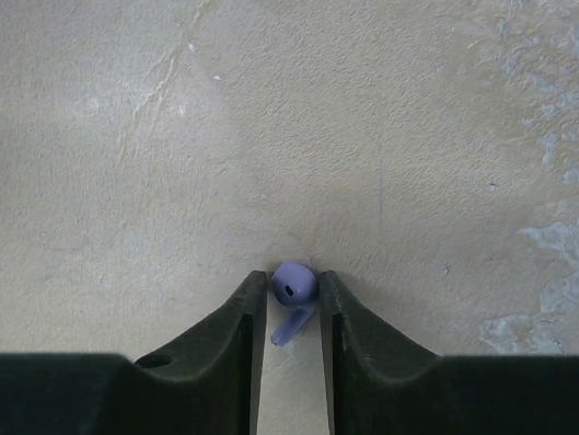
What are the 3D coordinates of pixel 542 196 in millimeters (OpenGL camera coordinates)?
(82, 7, -137)

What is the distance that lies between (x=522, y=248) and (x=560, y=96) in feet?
0.160

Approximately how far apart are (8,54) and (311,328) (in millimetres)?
140

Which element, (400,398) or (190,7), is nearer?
(400,398)

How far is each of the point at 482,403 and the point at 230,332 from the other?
0.065 m

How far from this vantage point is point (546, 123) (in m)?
0.132

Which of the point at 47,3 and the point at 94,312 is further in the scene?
the point at 94,312

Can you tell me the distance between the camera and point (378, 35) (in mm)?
132

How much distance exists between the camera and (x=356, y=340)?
0.086 meters

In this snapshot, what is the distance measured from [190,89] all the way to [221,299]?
2.92 inches

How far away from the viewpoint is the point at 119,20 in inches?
5.45

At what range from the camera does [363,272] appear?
0.150 meters

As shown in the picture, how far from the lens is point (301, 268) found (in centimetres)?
14.8

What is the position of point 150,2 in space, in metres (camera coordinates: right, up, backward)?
(-0.043, 0.067, -0.136)

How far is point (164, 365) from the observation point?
0.231ft

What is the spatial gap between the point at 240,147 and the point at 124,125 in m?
0.040

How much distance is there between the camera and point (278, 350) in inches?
6.33

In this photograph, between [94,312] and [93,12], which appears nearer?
[93,12]

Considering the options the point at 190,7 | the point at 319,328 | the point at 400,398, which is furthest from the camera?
the point at 319,328

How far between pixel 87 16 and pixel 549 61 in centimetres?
14.4

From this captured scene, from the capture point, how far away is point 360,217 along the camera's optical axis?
14.5cm

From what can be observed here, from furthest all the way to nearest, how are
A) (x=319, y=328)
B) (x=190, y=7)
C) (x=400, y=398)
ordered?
(x=319, y=328) → (x=190, y=7) → (x=400, y=398)

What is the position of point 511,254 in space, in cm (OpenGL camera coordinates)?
(7.5, -1.3, -14.3)
